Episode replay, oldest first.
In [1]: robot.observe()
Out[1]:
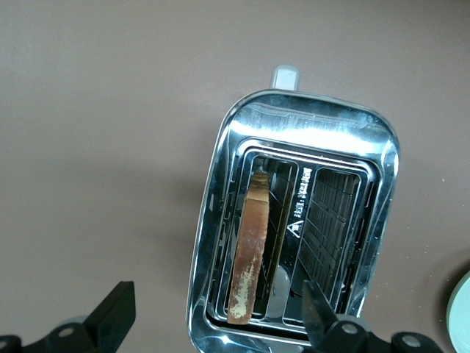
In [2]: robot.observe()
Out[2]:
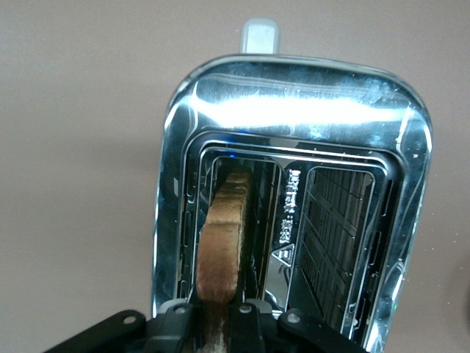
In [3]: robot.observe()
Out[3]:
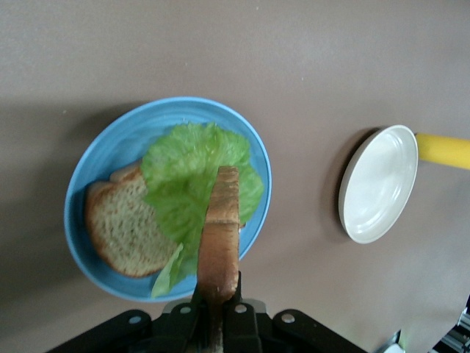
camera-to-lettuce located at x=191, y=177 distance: 10 inches.
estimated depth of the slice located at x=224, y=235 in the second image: 5 inches.
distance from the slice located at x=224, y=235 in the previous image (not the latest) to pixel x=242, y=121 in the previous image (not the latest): 2 inches.
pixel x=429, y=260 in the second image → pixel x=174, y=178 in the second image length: 14 inches.
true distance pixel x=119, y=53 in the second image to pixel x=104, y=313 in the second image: 13 inches.
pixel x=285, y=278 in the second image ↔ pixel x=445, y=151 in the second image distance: 11 inches.
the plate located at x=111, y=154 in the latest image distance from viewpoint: 9 inches.
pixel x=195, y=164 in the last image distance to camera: 10 inches.
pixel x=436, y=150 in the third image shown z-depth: 20 inches.
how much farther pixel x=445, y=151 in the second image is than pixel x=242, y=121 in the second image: 7 inches.
